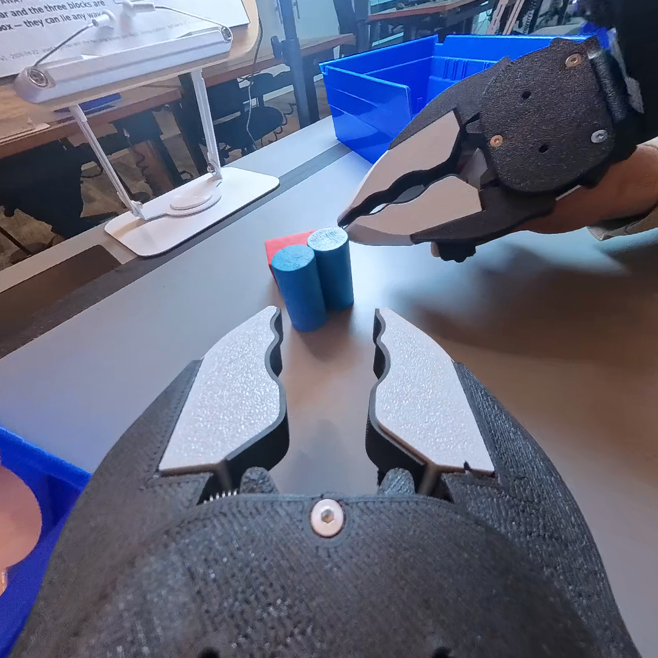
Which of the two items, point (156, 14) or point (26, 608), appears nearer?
point (26, 608)

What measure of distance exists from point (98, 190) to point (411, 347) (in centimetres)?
373.2

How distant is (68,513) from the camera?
124 millimetres

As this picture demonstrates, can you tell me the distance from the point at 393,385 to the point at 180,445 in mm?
59

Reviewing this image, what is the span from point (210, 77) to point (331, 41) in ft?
2.80

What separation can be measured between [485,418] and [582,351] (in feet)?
0.53

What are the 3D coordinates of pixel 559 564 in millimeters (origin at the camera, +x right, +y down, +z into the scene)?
(40, 41, 48)

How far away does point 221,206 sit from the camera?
1.267 feet

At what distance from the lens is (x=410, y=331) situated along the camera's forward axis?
10.8cm

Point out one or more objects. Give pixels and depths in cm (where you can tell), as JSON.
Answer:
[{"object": "blue bin", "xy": [374, 103], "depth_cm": 33.5}, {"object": "red arch block", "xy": [284, 242]}]

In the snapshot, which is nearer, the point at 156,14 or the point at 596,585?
the point at 596,585

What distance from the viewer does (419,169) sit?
170mm

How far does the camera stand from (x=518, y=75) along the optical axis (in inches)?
5.59

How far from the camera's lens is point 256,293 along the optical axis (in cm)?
26.1

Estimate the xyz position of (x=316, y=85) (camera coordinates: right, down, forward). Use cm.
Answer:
(-19.6, -372.1, 421.3)

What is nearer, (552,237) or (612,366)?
(612,366)

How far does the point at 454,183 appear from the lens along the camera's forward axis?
161 mm

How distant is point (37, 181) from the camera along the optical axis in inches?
50.62
